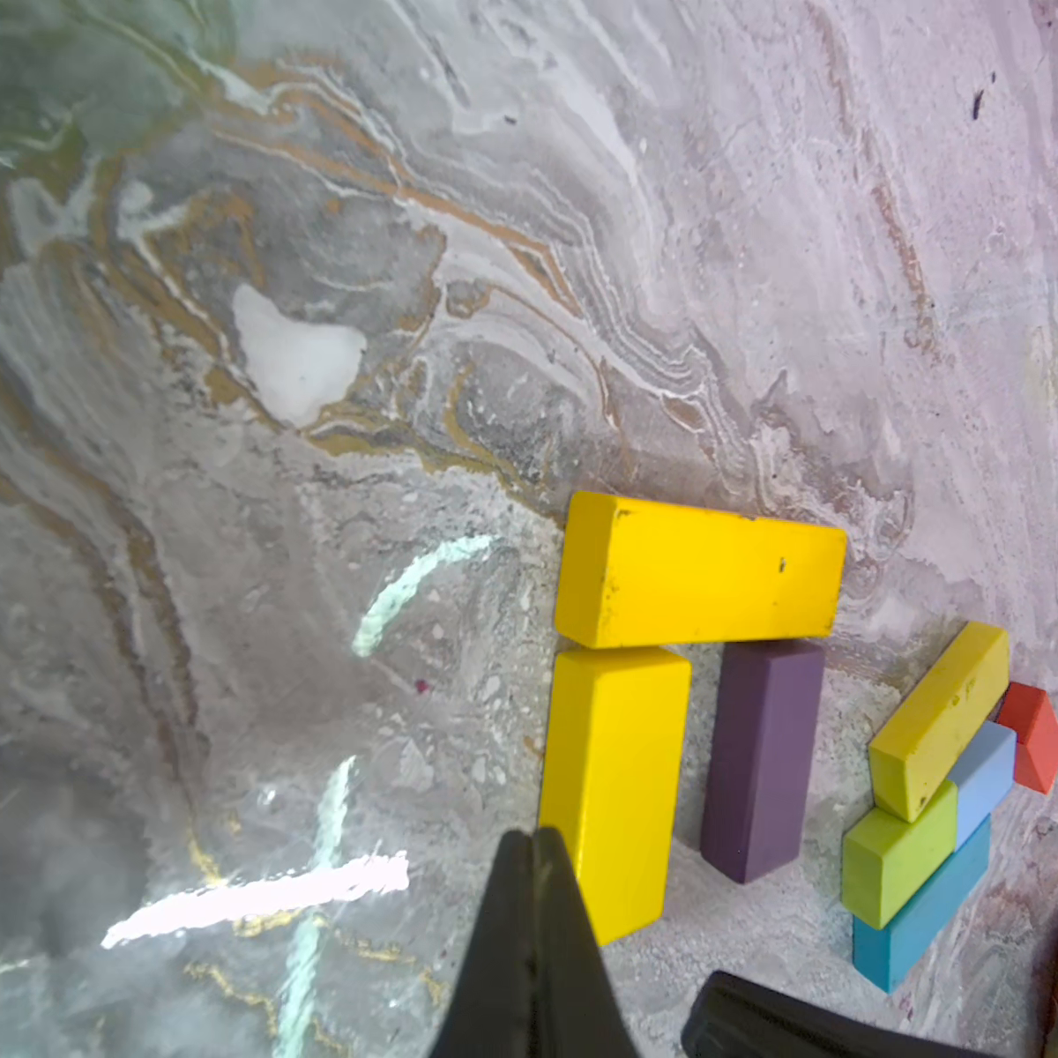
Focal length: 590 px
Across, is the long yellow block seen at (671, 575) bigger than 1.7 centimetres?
Yes.
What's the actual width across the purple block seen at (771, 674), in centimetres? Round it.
Approximately 3 centimetres.
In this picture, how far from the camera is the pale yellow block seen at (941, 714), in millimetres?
Roughly 226 millimetres from the viewpoint.
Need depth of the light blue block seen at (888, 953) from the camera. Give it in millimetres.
The depth is 225 millimetres.
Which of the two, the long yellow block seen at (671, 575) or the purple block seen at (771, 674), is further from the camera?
Probably the purple block.
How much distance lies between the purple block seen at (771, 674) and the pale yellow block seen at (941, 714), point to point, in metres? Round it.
Just about 0.12 metres.
